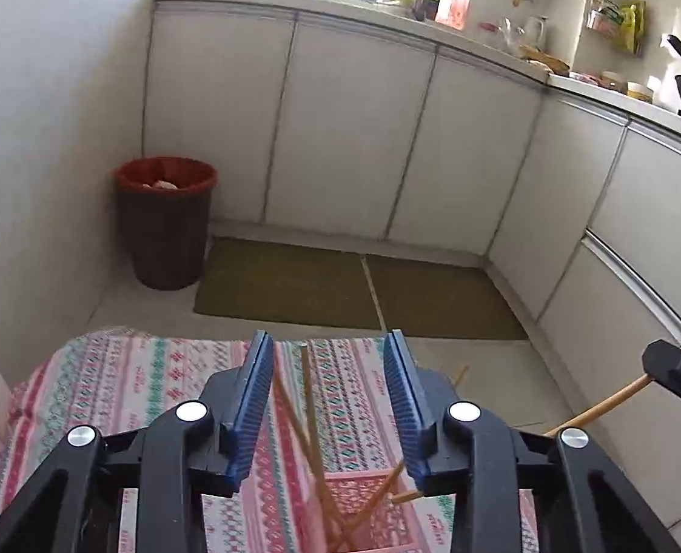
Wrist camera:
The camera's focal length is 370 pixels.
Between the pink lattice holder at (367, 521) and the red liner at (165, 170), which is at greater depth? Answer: the red liner
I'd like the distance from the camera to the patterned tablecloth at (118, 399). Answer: 37.4 centimeters
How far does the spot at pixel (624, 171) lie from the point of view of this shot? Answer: 69.8 centimeters
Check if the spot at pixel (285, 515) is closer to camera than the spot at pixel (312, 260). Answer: yes
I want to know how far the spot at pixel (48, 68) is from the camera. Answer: 40.3 centimeters
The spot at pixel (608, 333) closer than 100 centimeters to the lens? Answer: yes
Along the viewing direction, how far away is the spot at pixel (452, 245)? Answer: 130.2 centimeters
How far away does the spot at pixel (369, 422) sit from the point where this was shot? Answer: 44.1 centimeters
